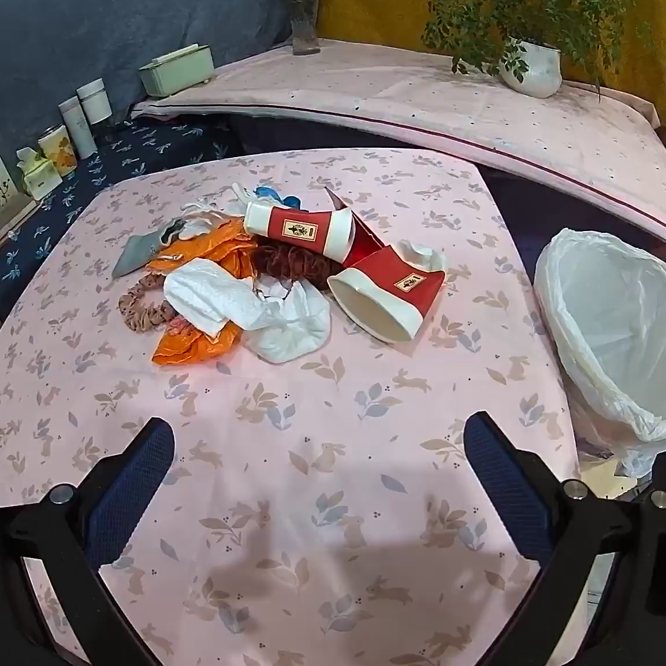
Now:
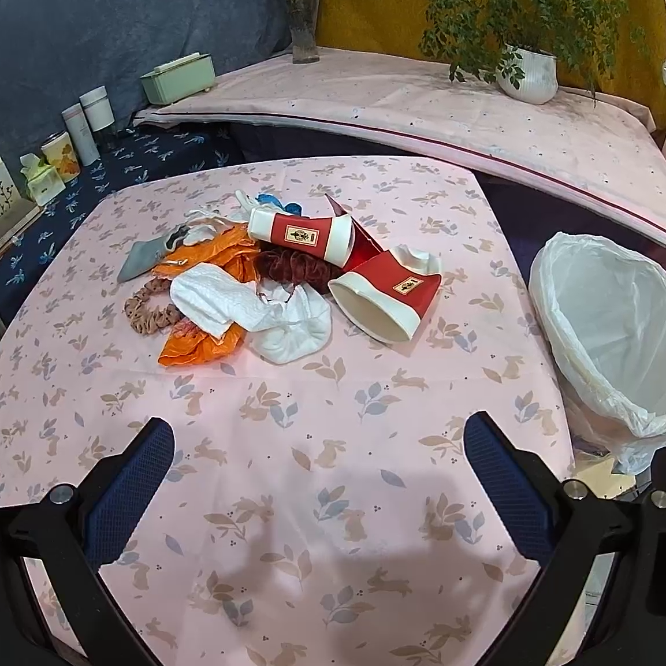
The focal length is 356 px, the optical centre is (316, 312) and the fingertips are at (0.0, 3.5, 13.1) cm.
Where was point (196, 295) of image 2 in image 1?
[191, 292]
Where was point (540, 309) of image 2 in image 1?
[545, 307]
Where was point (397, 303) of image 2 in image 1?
[398, 301]
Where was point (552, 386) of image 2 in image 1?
[557, 388]
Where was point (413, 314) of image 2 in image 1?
[415, 312]
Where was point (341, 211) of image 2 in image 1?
[341, 204]
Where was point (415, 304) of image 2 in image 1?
[417, 302]
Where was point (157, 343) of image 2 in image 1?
[151, 341]
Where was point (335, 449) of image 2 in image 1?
[334, 453]
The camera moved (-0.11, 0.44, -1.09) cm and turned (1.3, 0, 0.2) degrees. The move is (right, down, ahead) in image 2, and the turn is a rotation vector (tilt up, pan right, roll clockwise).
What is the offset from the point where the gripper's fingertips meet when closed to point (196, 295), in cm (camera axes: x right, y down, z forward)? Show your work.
Same point in image 1: (191, 292)
Lens distortion: small
With the camera's turn undone = (191, 292) rotated by (-1.3, 0, -0.2) degrees = (191, 301)
Parallax in y = 301 - 295 = 6 px, too small to triangulate
Estimated depth: about 28.5 cm
Right of the camera: about -9.9 cm
Down from the camera: about -1.4 cm
Offset = (right, down, depth) - fingertips = (-9.9, -1.4, 28.5) - (0.0, 3.5, 13.1) = (-9.9, -4.9, 15.4) cm
If I closed now, would that point be between the fingertips? no
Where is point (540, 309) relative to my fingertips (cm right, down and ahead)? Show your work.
Same point in image 1: (545, 307)
Lens distortion: too large to triangulate
Estimated depth: about 27.8 cm
Right of the camera: about 20.4 cm
Down from the camera: about -0.3 cm
Offset = (right, down, depth) - fingertips = (20.4, -0.3, 27.8) - (0.0, 3.5, 13.1) = (20.4, -3.8, 14.7) cm
If I closed now, would that point be between the fingertips? no
